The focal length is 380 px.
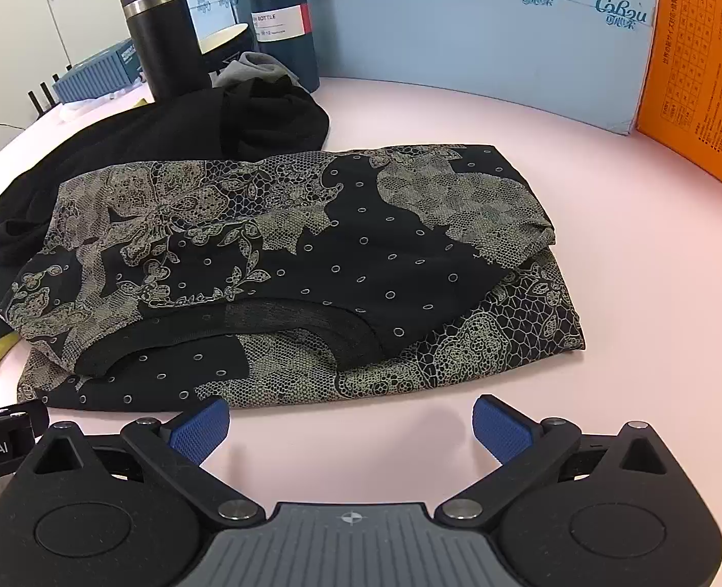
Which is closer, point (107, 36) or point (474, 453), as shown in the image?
point (474, 453)

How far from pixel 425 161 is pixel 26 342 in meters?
0.333

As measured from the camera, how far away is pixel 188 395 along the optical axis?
165mm

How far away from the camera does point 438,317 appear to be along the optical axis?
181mm

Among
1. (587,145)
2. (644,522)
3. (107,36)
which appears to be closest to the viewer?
(644,522)

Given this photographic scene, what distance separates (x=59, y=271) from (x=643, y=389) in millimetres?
378

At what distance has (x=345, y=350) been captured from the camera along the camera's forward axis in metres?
0.175

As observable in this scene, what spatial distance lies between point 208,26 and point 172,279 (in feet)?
1.773

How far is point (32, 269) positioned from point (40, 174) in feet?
0.484

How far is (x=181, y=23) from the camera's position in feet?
0.954

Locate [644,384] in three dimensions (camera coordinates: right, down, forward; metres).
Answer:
(0.151, 0.046, 0.158)

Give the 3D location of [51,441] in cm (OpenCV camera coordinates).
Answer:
(-7.2, 3.4, 6.3)

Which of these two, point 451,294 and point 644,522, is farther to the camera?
point 451,294

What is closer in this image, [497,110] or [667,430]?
[667,430]

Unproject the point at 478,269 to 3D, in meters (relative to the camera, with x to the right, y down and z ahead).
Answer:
(0.059, -0.012, 0.185)

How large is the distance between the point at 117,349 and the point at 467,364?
0.183 m

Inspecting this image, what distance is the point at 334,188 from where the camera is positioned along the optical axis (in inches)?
9.97

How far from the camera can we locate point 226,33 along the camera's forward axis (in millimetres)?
411

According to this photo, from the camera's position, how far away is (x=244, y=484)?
0.485 feet

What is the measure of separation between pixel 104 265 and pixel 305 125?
215 millimetres

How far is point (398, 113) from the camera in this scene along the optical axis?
14.27 inches

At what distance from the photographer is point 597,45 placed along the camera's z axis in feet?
0.873

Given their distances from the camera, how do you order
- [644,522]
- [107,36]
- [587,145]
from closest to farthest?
[644,522] < [587,145] < [107,36]
